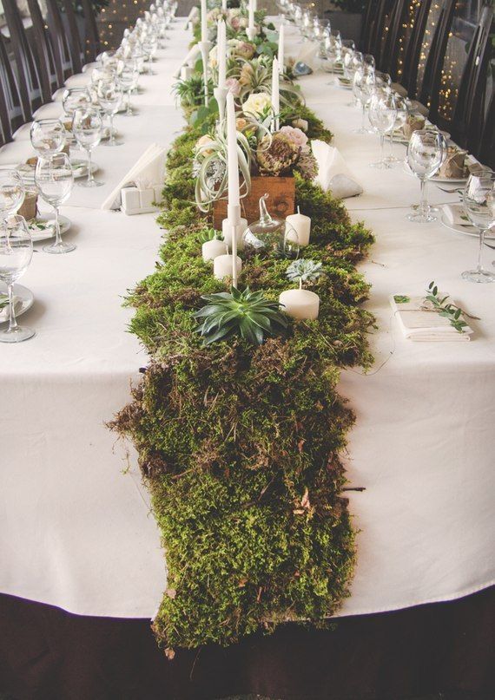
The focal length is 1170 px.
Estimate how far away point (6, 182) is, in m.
2.136
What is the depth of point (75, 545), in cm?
185.4
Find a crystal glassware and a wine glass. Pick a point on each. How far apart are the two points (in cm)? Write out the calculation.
Crystal glassware: at (55, 192), depth ≈ 215.6 cm
Wine glass: at (480, 216), depth ≈ 201.9 cm
Difference across the image ≈ 76.1 cm
Depth difference = 215.6 - 201.9 = 13.7 cm
Total distance = √(difference across the image² + depth difference²) = √(76.1² + 13.7²) = 77.3 cm
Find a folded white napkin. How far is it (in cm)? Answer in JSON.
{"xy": [424, 321], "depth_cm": 184.7}
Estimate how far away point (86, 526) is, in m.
1.840
